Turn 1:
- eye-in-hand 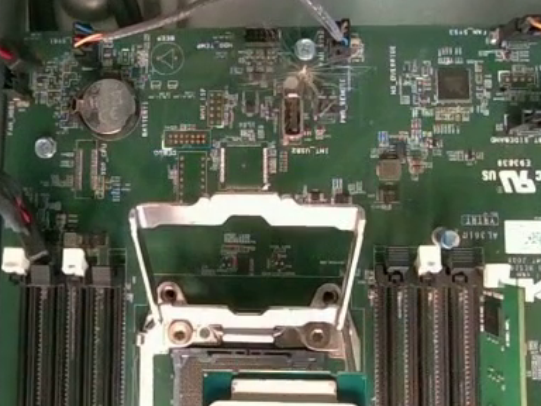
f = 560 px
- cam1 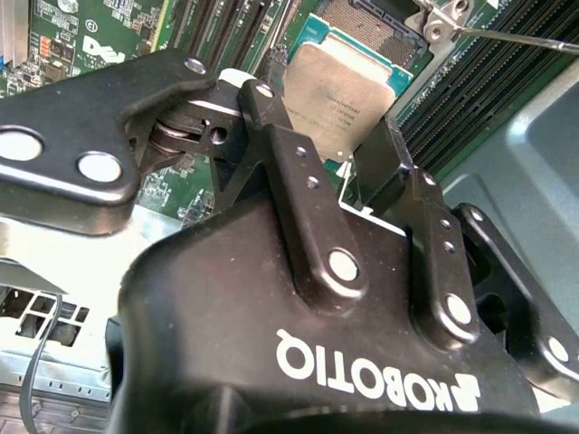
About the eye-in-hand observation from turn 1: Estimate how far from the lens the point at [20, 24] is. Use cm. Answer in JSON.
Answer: {"value_cm": 20.8}
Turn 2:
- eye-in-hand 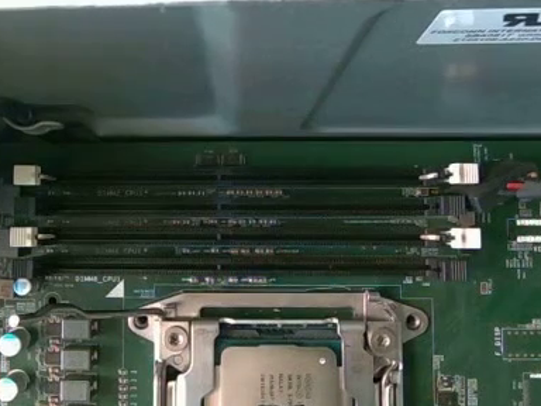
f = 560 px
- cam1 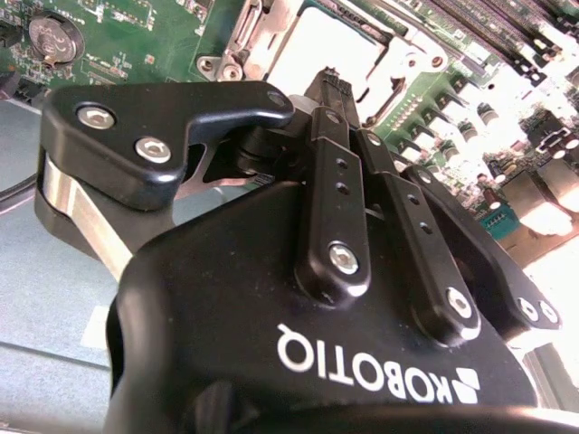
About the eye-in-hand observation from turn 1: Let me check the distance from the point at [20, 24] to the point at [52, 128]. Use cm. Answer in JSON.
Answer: {"value_cm": 4.7}
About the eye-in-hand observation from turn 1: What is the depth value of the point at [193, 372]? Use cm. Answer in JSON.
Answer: {"value_cm": 19.0}
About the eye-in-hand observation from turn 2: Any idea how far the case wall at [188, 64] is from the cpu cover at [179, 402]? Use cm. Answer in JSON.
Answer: {"value_cm": 11.6}
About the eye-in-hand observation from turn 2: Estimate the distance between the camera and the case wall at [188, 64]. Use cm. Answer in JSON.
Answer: {"value_cm": 12.5}
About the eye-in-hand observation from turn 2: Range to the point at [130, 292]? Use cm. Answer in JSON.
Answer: {"value_cm": 19.5}
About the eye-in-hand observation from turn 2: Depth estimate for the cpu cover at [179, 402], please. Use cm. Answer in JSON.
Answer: {"value_cm": 18.6}
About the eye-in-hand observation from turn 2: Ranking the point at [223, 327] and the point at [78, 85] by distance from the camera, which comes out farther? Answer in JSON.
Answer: {"value": "point at [223, 327]"}
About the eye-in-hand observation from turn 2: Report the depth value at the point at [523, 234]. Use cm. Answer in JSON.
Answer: {"value_cm": 20.3}
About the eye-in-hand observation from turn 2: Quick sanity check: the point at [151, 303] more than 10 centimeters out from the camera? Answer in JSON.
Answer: {"value": true}
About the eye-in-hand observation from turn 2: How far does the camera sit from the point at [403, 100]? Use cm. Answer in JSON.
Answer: {"value_cm": 15.1}
